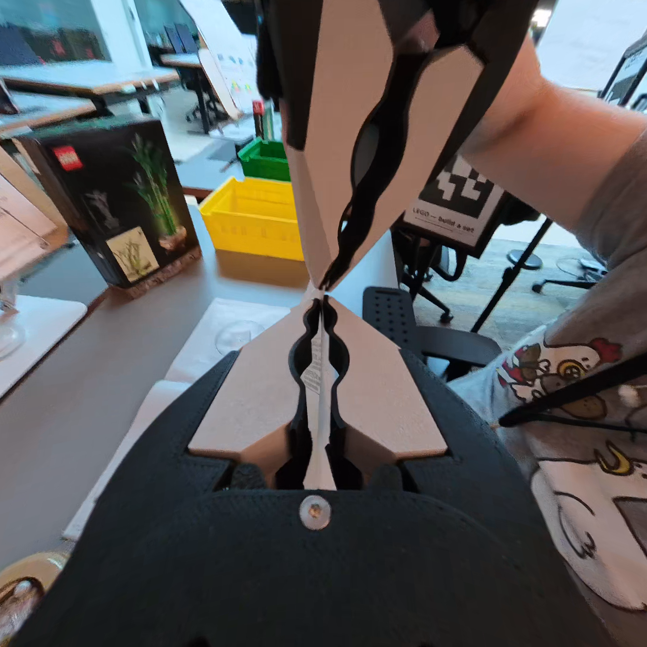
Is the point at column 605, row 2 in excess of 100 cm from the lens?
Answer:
Yes.
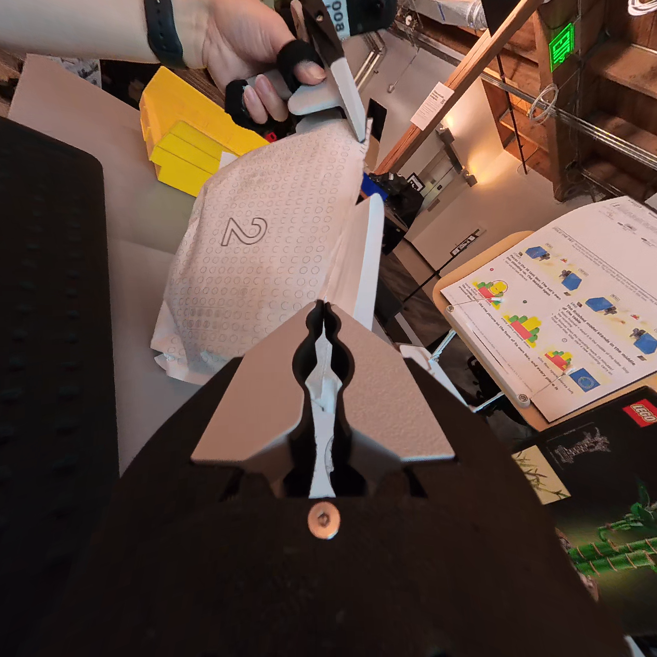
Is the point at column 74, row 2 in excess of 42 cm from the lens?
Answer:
No.
